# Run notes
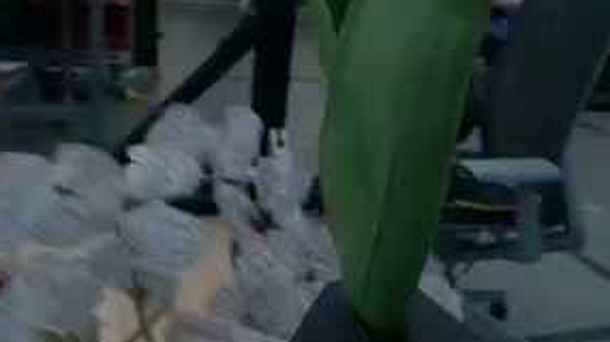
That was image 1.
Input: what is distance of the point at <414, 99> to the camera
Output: 87 mm
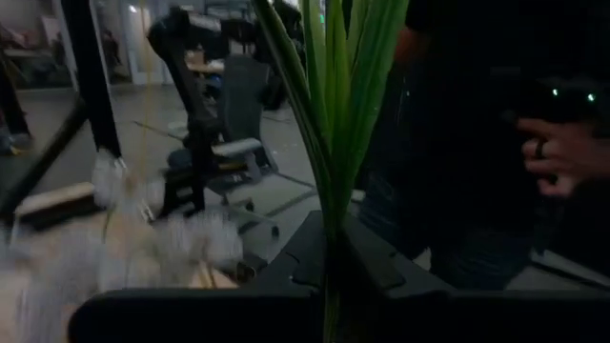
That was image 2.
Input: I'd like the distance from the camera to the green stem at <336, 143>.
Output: 92 mm
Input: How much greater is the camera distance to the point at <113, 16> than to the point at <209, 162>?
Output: 4143 mm
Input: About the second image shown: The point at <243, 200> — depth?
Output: 2595 mm
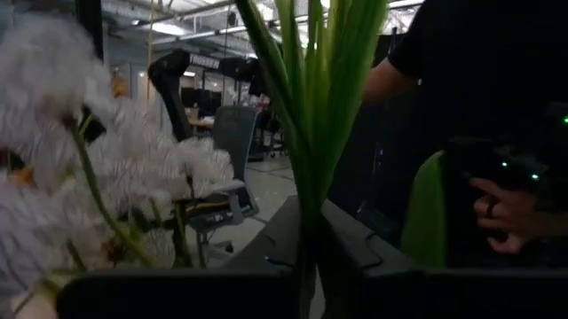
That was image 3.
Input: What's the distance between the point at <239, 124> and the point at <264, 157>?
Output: 4136 mm
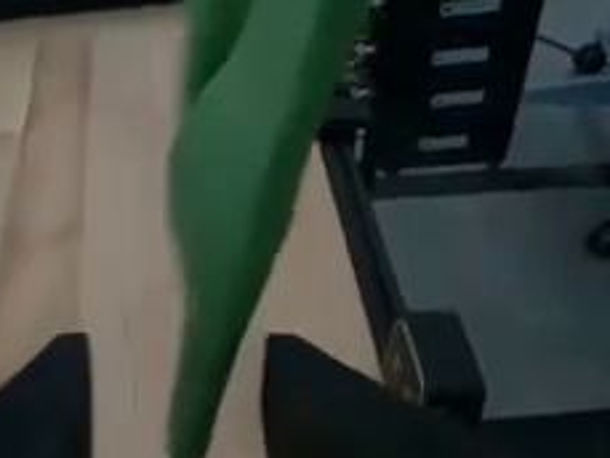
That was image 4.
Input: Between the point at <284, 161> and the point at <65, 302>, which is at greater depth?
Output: The point at <65, 302>
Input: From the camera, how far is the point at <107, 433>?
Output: 406 mm
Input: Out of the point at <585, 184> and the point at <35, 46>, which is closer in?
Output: The point at <35, 46>
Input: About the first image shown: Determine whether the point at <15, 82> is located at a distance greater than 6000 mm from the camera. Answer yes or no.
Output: No
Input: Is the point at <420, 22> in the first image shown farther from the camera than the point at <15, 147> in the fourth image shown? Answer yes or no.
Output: No
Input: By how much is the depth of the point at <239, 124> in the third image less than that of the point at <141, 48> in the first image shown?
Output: 2929 mm
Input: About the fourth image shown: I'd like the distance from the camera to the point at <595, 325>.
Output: 1732 mm
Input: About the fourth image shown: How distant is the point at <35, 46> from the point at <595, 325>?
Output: 1328 mm
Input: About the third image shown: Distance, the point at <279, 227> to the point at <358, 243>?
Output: 22 mm
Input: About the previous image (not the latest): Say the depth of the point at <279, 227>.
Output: 78 mm
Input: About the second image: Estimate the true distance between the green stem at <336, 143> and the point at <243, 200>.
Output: 2571 mm
